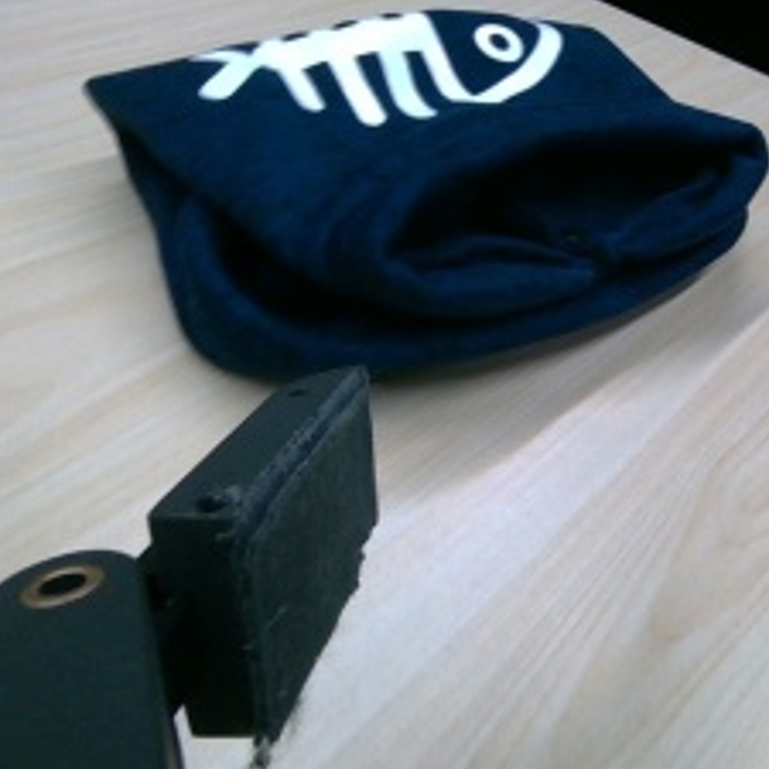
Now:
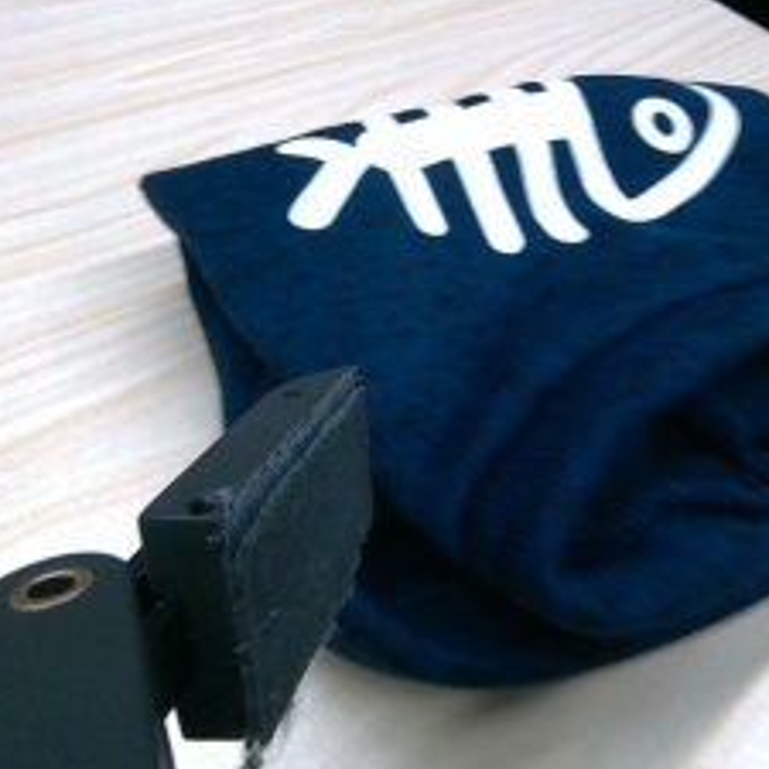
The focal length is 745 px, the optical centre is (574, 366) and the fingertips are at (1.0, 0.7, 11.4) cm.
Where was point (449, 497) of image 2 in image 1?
[316, 238]
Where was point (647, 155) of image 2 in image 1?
[486, 63]
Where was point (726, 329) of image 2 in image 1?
[519, 133]
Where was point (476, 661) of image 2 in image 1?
[342, 344]
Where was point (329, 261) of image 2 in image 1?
[229, 115]
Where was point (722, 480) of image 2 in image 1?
[528, 242]
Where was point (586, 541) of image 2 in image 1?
[407, 241]
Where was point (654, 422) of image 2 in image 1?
[465, 180]
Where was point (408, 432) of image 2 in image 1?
[290, 211]
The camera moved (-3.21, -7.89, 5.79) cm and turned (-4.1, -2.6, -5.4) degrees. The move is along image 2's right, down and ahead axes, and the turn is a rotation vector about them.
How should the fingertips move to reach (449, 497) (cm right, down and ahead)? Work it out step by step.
Same point in image 1: (316, 238)
Lens distortion: small
Corrected for the turn = (316, 238) rotated by (4.1, 2.6, 5.4) degrees = (365, 162)
Shift in y = 162 − 497 = -335 px
Pixels from centre = 162 − 366 = -204 px
Depth = (focal length × move down − pixels from centre × move ahead) ÷ shift = (745 × (-7.89) − (-204) × 5.79) ÷ (-335) = (-5878.05 − (-1181.16)) ÷ (-335) = -4696.89 ÷ (-335) = 14.0 cm
Right of the camera = (x − centre x) × depth ÷ focal length = (449 − 574) × 14.0 ÷ 745 = -2.3 cm
Down from the camera = (y − centre y) × depth ÷ focal length = (497 − 366) × 14.0 ÷ 745 = 2.5 cm
From the fingertips = (right, down, depth) − fingertips = (-2.3, 2.5, 14.0) − (1.0, 0.7, 11.4) = (-3.3, 1.8, 2.6) cm
If I closed now, would that point be between the fingertips? no
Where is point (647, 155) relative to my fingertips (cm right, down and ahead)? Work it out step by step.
Same point in image 1: (486, 63)
Lens distortion: small
Corrected for the turn = (486, 63) rotated by (4.1, 2.6, 5.4) degrees = (550, -5)
Shift in y = -5 − 155 = -160 px
Pixels from centre = -5 − 366 = -371 px
Depth = (focal length × move down − pixels from centre × move ahead) ÷ shift = (745 × (-7.89) − (-371) × 5.79) ÷ (-160) = (-5878.05 − (-2148.09)) ÷ (-160) = -3729.96 ÷ (-160) = 23.3 cm
Right of the camera = (x − centre x) × depth ÷ focal length = (647 − 574) × 23.3 ÷ 745 = 2.3 cm
Down from the camera = (y − centre y) × depth ÷ focal length = (155 − 366) × 23.3 ÷ 745 = -6.6 cm
From the fingertips = (right, down, depth) − fingertips = (2.3, -6.6, 23.3) − (1.0, 0.7, 11.4) = (1.3, -7.3, 11.9) cm
If I closed now, would that point be between the fingertips? no
